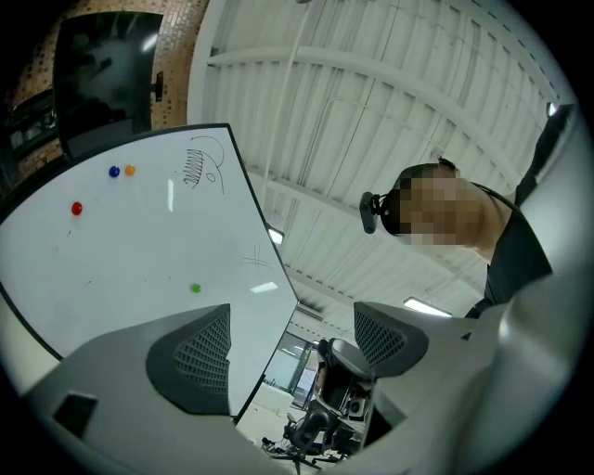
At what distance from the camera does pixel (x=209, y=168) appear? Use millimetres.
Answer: roughly 416 mm
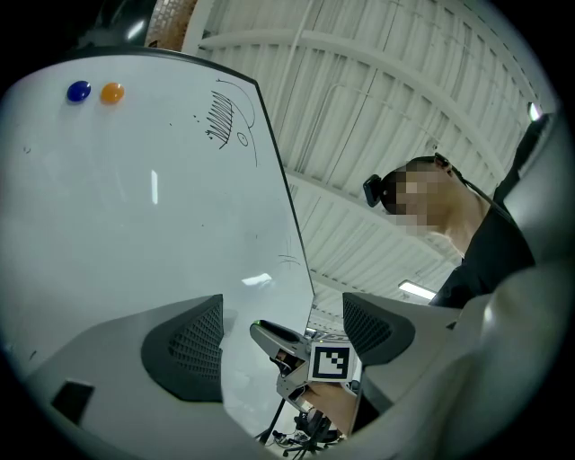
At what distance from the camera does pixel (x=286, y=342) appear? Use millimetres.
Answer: roughly 193 mm
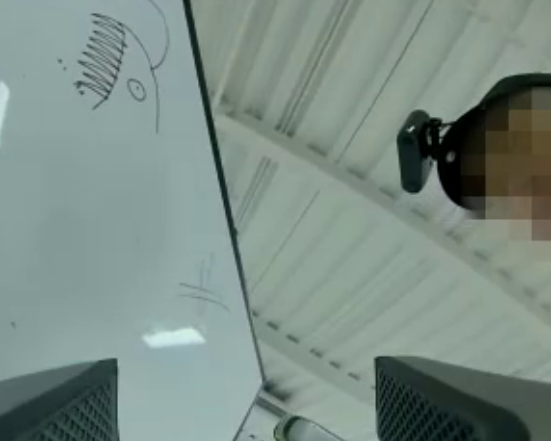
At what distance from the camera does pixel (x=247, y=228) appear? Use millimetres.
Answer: roughly 2185 mm
